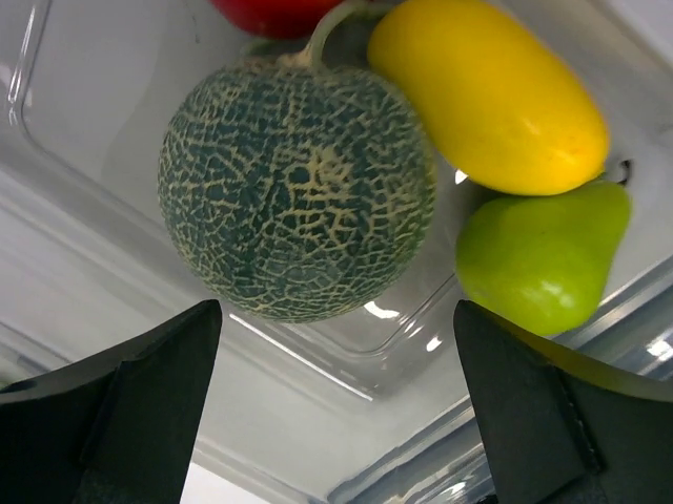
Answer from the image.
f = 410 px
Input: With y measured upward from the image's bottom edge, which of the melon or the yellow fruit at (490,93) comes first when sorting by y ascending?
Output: the melon
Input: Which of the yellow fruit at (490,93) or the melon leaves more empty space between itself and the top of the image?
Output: the melon
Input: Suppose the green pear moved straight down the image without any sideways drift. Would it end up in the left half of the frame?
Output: no
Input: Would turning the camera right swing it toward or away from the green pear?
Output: toward
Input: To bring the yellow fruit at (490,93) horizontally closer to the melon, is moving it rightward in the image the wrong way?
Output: yes
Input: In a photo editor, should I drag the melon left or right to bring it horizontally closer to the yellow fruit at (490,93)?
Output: right
